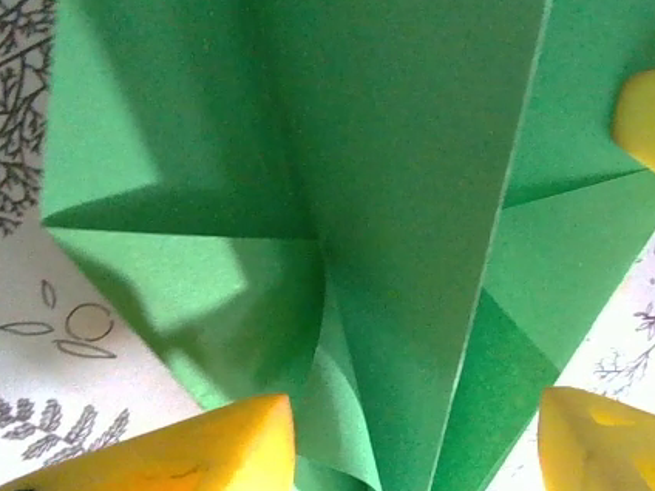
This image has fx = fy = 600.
Query: how far sideways is the green paper at x=335, y=37 from the tool tip
Result: left by 1.2 cm
Query: please estimate depth for the green paper at x=335, y=37
Result: 9.1 cm
Query: Compute the up-down displacement of the green paper at x=335, y=37 from the gripper's pointing axis in the gripper's frame.
Result: up by 5.4 cm
